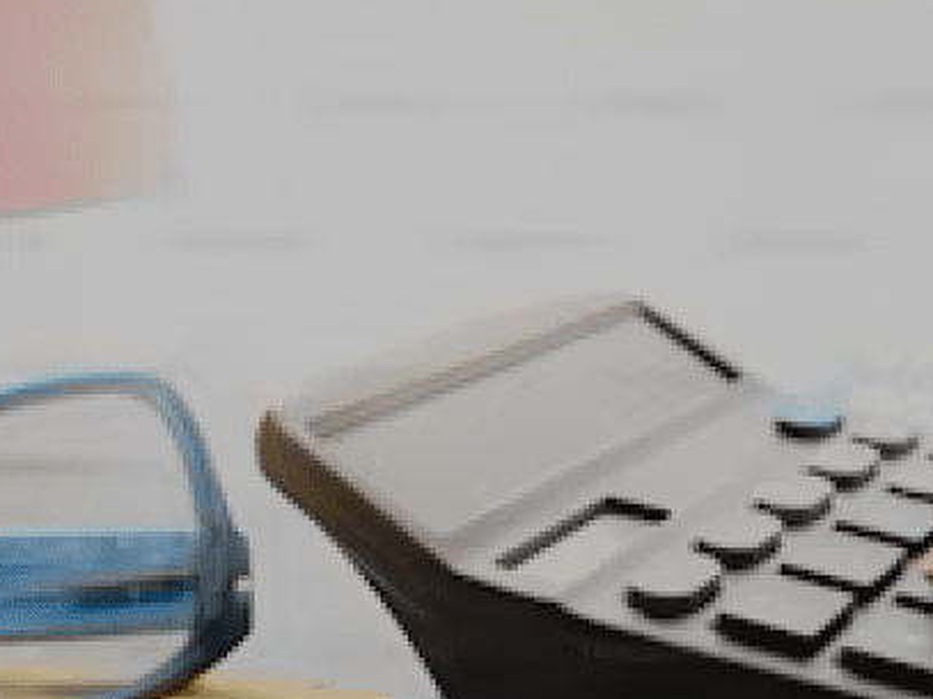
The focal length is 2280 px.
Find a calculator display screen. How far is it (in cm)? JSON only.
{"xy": [523, 420], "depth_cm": 35.4}
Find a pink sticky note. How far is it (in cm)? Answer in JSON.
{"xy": [44, 69], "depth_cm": 52.3}
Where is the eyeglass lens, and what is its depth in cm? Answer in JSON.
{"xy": [24, 569], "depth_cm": 29.6}
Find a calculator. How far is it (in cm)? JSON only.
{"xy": [803, 594], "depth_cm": 31.0}
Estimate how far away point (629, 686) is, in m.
0.301
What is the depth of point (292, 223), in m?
0.592
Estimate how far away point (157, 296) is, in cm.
61.4
